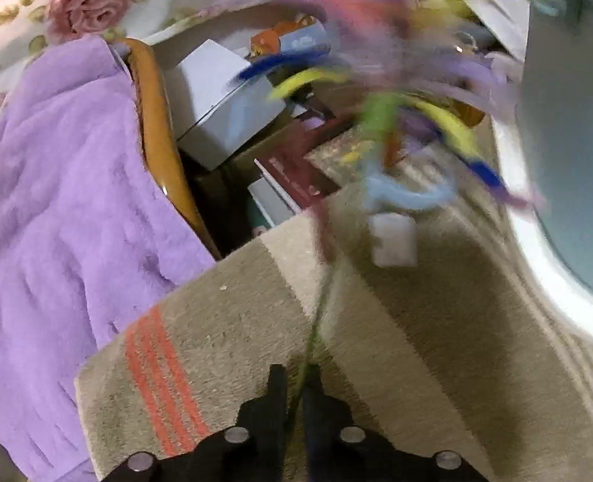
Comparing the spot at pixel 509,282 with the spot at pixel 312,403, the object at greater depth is the spot at pixel 509,282.
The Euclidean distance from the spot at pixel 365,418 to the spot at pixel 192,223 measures 23.7 cm.
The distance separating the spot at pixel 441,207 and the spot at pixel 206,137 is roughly 34.3 cm.
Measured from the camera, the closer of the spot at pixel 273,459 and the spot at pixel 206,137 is the spot at pixel 273,459.
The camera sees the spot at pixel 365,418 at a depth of 11.5 cm.
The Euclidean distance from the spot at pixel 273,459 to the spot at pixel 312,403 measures 2.5 cm.
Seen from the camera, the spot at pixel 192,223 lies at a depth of 29.0 cm.
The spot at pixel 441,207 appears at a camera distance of 16.6 cm.
